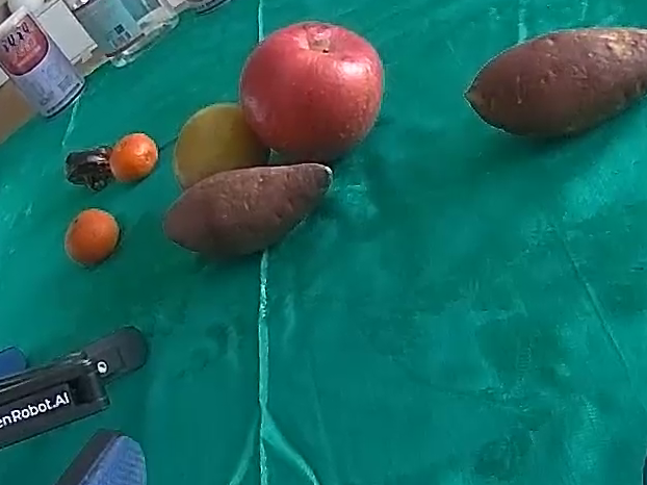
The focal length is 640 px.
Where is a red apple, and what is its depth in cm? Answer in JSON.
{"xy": [314, 78], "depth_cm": 27.4}
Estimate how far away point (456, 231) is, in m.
0.243
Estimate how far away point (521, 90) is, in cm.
23.4
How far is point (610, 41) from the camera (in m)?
0.228
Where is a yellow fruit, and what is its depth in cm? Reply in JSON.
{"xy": [215, 139], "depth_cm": 30.1}
